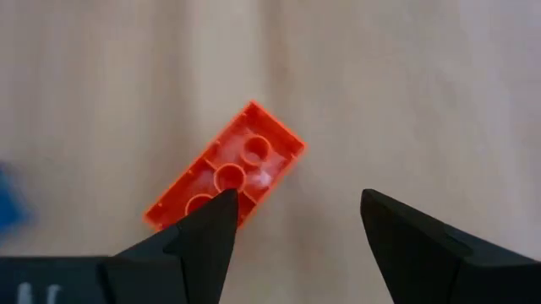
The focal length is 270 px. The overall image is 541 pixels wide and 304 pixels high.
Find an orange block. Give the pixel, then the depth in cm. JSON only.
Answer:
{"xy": [224, 177], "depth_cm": 11.6}

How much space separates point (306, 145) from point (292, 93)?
0.031 metres

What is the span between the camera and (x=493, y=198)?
0.149m

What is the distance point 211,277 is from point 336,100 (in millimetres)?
101

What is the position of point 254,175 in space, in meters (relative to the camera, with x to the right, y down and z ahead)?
(-0.008, 0.009, 0.121)

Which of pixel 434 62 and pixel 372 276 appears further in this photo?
pixel 434 62

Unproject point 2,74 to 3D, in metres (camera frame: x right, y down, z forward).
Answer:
(-0.110, -0.032, 0.111)

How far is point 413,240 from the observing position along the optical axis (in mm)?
73

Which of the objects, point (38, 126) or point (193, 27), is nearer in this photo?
point (38, 126)

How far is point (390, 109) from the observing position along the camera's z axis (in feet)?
0.477

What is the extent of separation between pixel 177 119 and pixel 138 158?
0.024 meters

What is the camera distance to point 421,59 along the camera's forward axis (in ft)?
0.508

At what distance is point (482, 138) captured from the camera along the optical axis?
154mm

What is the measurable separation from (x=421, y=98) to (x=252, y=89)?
93mm

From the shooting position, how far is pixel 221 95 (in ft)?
0.421

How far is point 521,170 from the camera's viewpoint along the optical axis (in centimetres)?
15.6

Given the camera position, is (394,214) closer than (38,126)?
Yes

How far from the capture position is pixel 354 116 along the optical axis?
140mm
